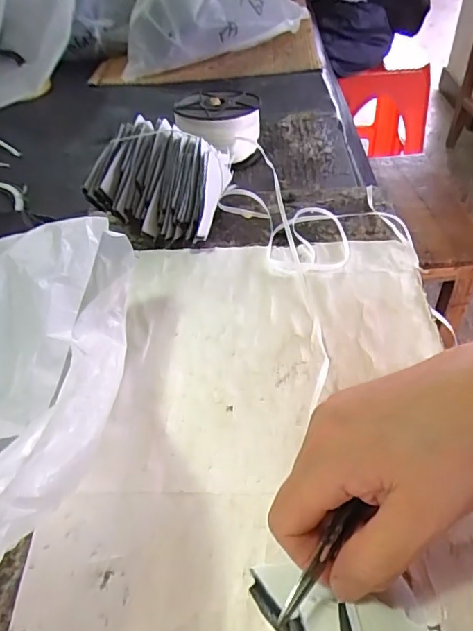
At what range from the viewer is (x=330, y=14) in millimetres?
1277

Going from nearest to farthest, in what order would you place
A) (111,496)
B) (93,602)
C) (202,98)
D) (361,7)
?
(93,602) < (111,496) < (202,98) < (361,7)

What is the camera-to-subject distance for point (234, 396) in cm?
32.7

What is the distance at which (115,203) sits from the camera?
43.4cm

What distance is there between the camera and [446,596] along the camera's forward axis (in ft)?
0.783

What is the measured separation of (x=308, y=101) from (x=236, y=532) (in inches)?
24.39

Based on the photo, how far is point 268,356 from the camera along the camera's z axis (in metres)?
0.350

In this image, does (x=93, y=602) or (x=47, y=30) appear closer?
(x=93, y=602)

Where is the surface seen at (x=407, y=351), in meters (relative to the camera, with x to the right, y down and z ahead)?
(0.120, 0.025, 0.348)

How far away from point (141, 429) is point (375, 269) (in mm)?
229

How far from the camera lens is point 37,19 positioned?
768 millimetres

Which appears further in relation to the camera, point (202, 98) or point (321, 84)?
point (321, 84)

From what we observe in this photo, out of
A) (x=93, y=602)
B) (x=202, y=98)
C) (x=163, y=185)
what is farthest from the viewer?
(x=202, y=98)

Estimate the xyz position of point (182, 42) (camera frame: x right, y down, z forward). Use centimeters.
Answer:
(-8.3, -41.8, 76.0)

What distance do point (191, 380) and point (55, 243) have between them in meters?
0.126

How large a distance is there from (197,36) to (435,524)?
2.520 ft

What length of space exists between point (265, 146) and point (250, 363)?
13.52 inches

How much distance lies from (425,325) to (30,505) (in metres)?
0.291

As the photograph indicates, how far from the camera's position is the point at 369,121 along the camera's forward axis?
1.781 metres

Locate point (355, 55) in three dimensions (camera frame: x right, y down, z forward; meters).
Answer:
(0.319, -0.696, 1.330)

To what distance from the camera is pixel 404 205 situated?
0.901 meters

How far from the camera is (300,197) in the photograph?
48.9 centimetres

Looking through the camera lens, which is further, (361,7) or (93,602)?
(361,7)
